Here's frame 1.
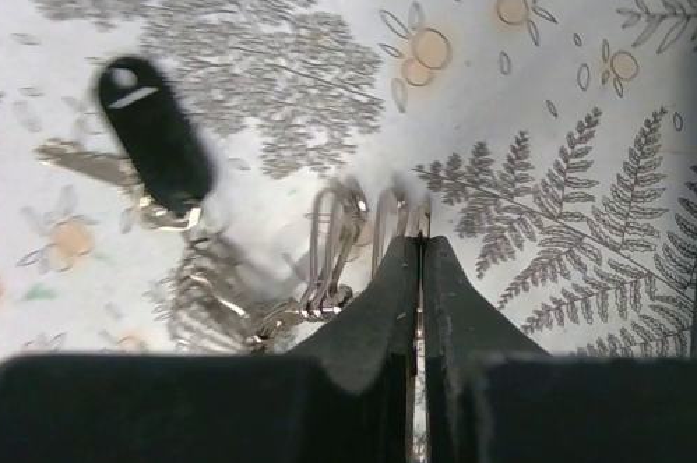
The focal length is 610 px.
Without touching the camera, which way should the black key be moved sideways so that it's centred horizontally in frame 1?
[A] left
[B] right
B
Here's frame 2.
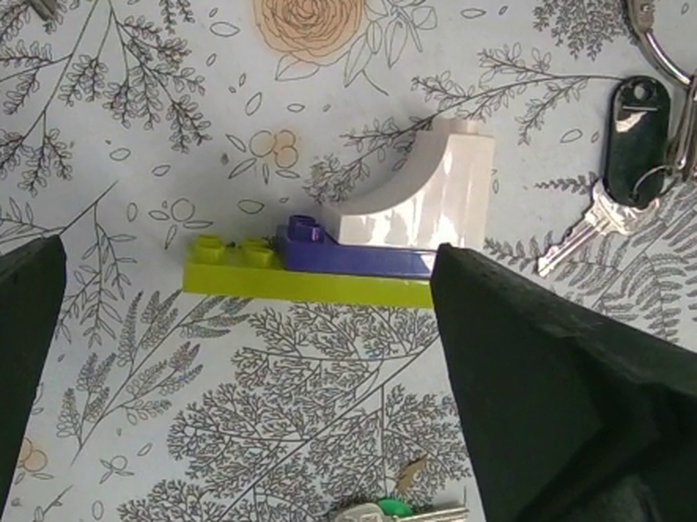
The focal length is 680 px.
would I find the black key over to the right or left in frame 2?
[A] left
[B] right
B
